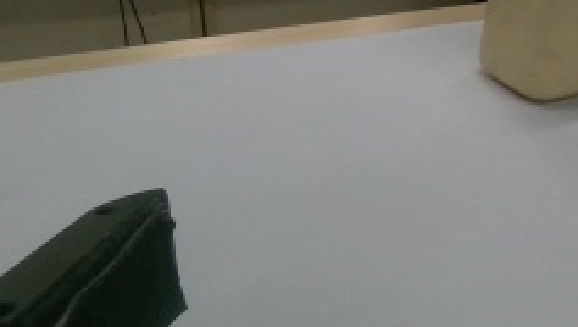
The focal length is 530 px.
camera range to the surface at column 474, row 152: 316 mm
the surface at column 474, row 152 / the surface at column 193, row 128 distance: 176 mm
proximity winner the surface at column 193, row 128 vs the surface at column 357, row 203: the surface at column 357, row 203
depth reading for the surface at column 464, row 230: 257 mm
